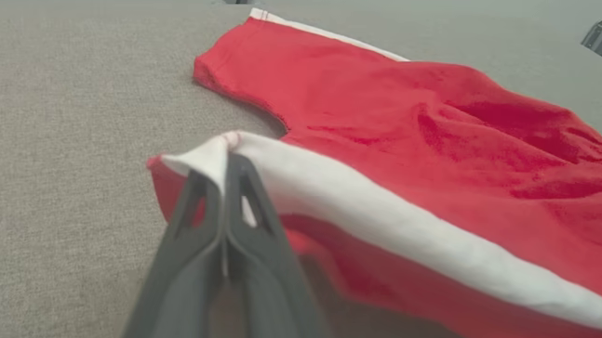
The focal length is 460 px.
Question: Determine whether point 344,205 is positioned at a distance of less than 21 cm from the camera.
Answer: Yes.

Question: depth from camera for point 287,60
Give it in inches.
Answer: Approx. 14.4 in.

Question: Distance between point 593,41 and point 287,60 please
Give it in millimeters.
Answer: Approx. 1178 mm.

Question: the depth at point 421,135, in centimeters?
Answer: Approx. 32.8 cm.

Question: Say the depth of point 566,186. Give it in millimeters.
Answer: Approx. 289 mm.

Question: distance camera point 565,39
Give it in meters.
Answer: Approx. 0.642 m.

